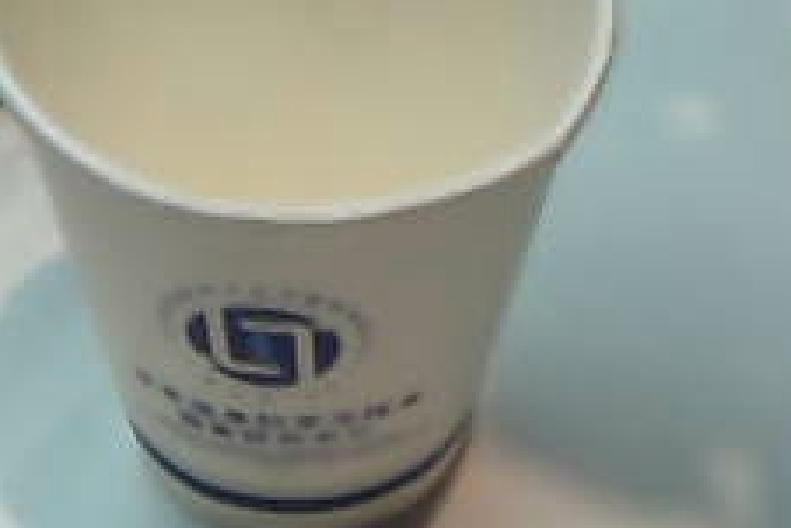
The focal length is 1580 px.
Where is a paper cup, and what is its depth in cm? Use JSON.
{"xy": [299, 43], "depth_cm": 22.5}
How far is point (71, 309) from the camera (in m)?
0.259
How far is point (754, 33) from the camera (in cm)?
30.6
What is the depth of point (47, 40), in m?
0.195
